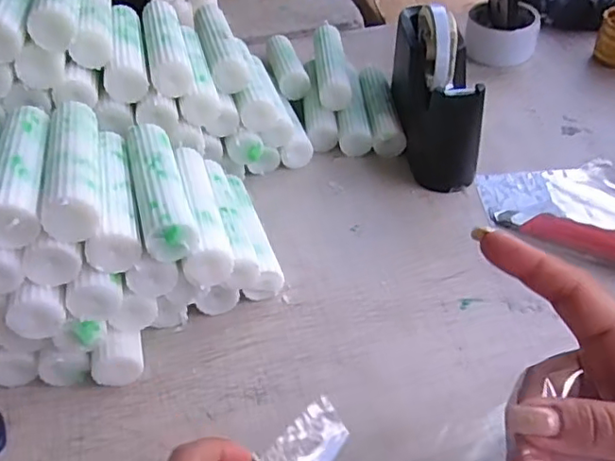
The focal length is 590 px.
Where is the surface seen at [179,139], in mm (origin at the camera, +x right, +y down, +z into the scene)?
(-109, -77, 505)

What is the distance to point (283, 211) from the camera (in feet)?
1.818

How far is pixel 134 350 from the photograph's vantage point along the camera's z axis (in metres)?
0.414

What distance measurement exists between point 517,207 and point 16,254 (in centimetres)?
40.4

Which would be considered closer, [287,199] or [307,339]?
[307,339]

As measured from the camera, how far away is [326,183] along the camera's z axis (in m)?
0.580

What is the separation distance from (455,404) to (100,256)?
0.251 m

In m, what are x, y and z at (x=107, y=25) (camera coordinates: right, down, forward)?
(-0.163, -0.166, 0.484)

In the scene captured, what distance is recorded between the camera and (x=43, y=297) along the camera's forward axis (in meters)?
0.371

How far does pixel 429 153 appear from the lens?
543 mm

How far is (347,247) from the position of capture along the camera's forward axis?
20.28 inches

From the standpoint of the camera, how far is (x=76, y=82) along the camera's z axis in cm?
46.5

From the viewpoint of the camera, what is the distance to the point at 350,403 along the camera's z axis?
1.320 feet

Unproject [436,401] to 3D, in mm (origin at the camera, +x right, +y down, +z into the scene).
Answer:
(88, 116, 400)

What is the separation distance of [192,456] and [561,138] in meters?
0.499

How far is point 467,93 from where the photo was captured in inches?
19.73

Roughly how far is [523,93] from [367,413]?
1.474ft

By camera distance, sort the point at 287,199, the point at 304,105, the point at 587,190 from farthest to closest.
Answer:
the point at 304,105
the point at 287,199
the point at 587,190

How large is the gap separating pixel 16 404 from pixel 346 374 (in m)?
0.227

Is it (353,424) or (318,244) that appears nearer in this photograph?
(353,424)

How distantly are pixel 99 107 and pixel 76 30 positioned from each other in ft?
0.199

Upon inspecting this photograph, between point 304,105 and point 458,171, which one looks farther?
point 304,105

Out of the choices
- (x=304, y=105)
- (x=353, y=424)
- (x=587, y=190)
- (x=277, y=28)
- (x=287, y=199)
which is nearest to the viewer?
(x=353, y=424)
